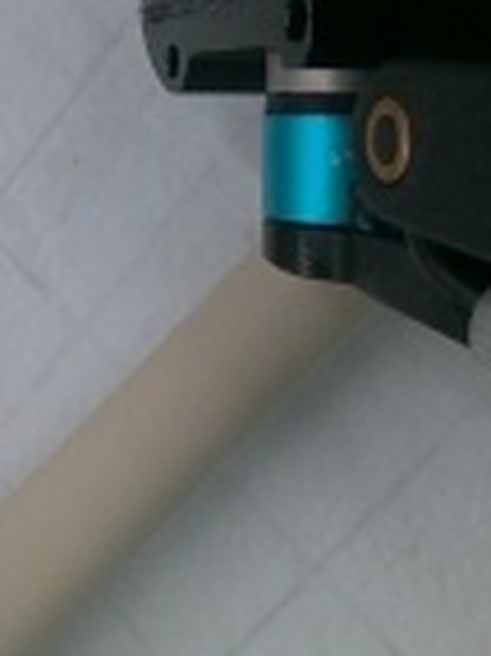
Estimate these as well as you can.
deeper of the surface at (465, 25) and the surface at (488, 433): the surface at (488, 433)
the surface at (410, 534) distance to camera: 119 mm
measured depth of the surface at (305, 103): 79 mm
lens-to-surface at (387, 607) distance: 122 mm
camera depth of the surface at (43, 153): 125 mm
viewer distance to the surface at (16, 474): 135 mm
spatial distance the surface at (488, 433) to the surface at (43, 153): 62 mm
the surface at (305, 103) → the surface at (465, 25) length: 14 mm
